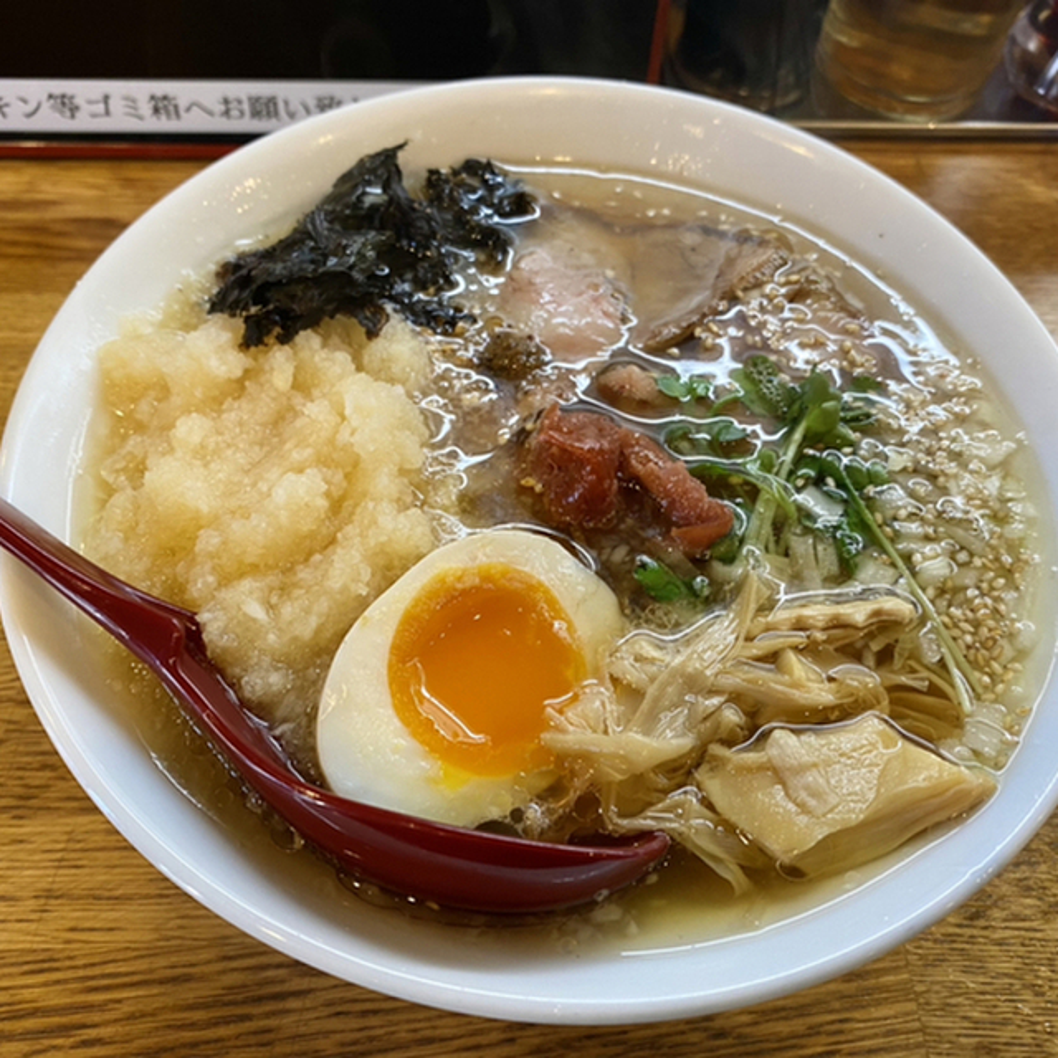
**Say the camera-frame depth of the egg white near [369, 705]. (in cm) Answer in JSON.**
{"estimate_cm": 21.7}

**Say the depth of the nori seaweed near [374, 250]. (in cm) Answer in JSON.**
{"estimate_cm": 26.9}

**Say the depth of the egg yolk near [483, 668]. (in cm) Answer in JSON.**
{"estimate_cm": 22.2}

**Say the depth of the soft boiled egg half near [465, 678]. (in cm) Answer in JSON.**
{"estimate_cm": 22.2}

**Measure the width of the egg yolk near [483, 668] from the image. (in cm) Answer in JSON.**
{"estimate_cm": 3.2}

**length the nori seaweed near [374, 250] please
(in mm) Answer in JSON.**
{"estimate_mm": 67}

